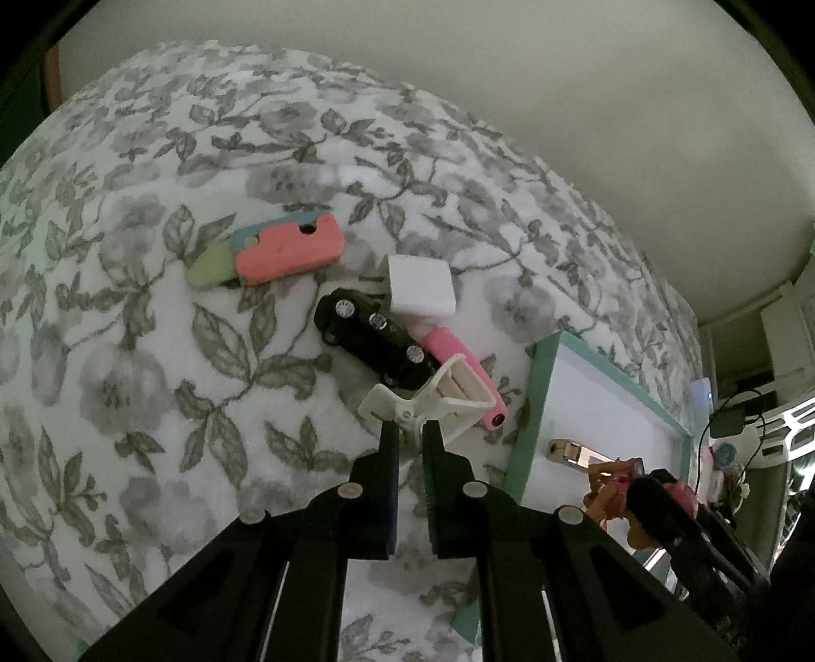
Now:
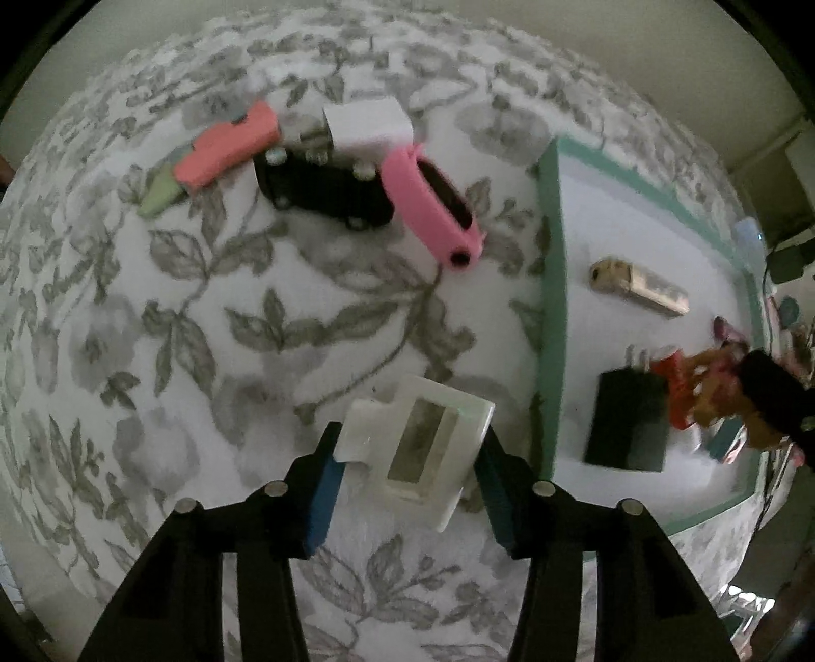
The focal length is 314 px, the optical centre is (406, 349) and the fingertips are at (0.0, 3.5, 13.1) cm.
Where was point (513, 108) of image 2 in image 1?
[533, 286]
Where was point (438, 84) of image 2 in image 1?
[481, 248]
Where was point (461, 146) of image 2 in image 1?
[483, 318]
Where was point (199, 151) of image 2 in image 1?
[264, 248]
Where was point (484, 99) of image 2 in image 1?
[513, 272]
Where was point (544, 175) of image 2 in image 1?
[539, 359]
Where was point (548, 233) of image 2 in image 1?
[528, 414]
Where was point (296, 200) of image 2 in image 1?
[344, 342]
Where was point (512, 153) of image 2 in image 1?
[519, 330]
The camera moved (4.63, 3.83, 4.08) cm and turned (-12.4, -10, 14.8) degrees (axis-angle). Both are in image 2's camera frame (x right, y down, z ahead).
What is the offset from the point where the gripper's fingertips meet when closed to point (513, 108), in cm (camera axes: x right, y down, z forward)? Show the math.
Same point in image 1: (533, 286)
Lens distortion: too large to triangulate
Estimated depth ≈ 16.3 cm
Right of the camera ≈ 7.6 cm
Down from the camera ≈ -17.1 cm
Offset = (right, down, depth) - fingertips = (7.6, -17.1, 16.3) - (0.0, 3.5, 13.1) = (7.6, -20.6, 3.2) cm
Is that point where the fingertips would close? no
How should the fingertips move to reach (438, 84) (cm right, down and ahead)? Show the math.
Same point in image 1: (481, 248)
Lens distortion: too large to triangulate
Estimated depth ≈ 15.7 cm
Right of the camera ≈ 2.2 cm
Down from the camera ≈ -18.2 cm
Offset = (right, down, depth) - fingertips = (2.2, -18.2, 15.7) - (0.0, 3.5, 13.1) = (2.2, -21.7, 2.6) cm
Is that point where the fingertips would close? no
